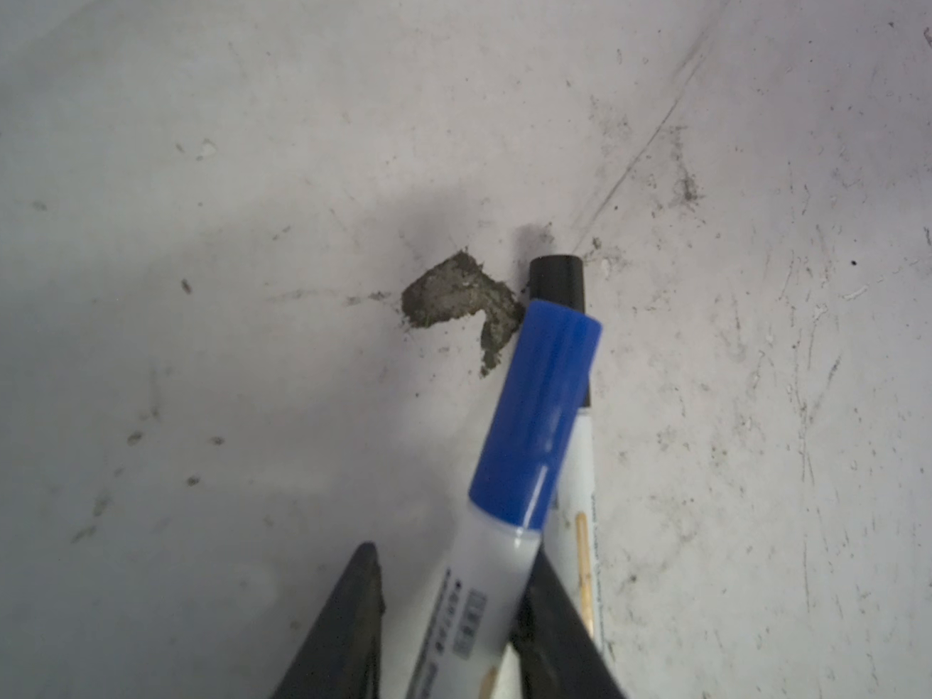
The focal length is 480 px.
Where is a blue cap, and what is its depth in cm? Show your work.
Position in the image: (530, 388)
Edges: (498, 403), (572, 427)
Apparent span = √((572 − 498)² + (427 − 403)²) = 78 px
Actual span ≈ 1.3 cm
Distance = focal length × actual span / apparent span = 480 × 1.3 / 78 = 8.0 cm
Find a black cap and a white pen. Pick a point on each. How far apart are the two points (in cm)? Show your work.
Black cap: at (554, 273), depth ≈ 11.5 cm
White pen: at (497, 542), depth ≈ 7.8 cm
Offset in the image plane ≈ 4.6 cm
Depth offset = 11.5 − 7.8 = 3.7 cm
Distance = √(offset in the image plane² + depth offset²) = √(4.6² + 3.7²) = 5.9 cm
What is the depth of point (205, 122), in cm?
9.7
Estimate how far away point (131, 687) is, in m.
0.081
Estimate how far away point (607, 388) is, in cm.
13.0
